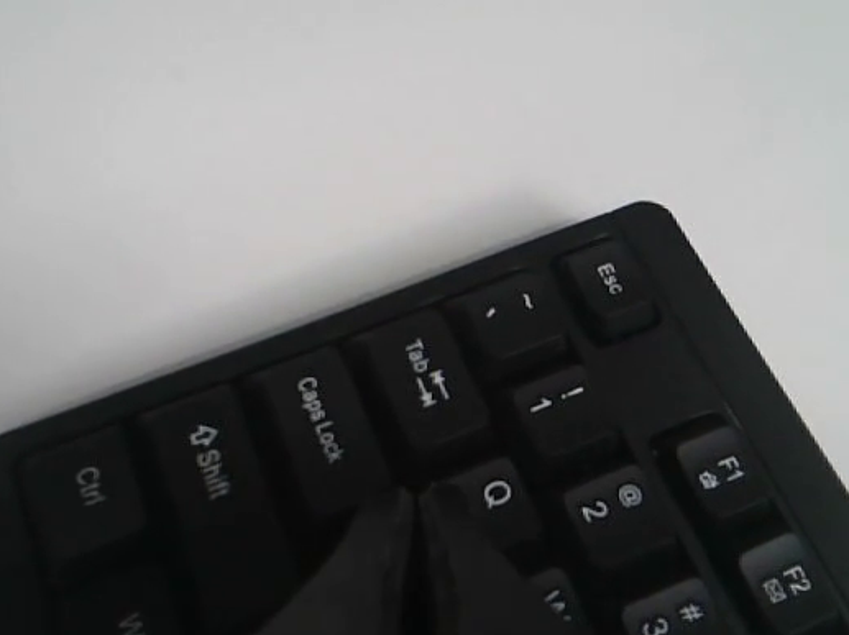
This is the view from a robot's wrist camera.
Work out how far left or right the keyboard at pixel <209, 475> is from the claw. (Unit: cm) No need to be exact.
Around 3 cm left.
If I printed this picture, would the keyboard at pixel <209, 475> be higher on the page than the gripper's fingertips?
Yes.
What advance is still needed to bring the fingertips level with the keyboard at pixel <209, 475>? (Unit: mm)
It's 15 mm.
